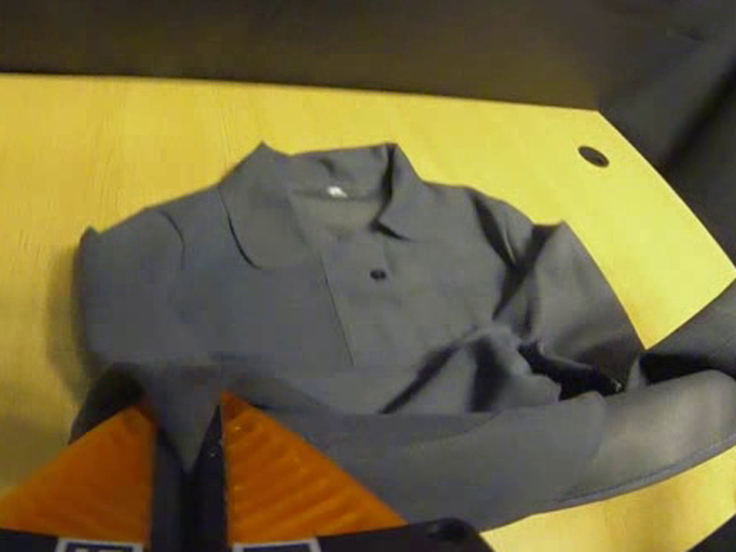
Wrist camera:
Work out how much farther the surface at (541, 107) lies from the camera than the surface at (130, 48) does. Measure in cm. Leave out the unit.
33.1
Which of these two is further from the camera: the dark grey collared shirt at (363, 301), the surface at (600, 34)?
surface at (600, 34)
Which one's nearer, the surface at (454, 26) or the surface at (549, 129)?
surface at (454, 26)
Is the surface at (166, 297) out past 80 cm from the camera? True or false?
False
How far away from the viewer does the surface at (417, 387) sit in cm? Leave out the unit.
39.6
So how far is the dark grey collared shirt at (363, 301) from the surface at (130, 48) in cm? Leave out the unit.
37.2
how far is it the surface at (166, 297) to the surface at (541, 107)
Measure in cm. Leave out the unit.
67.5
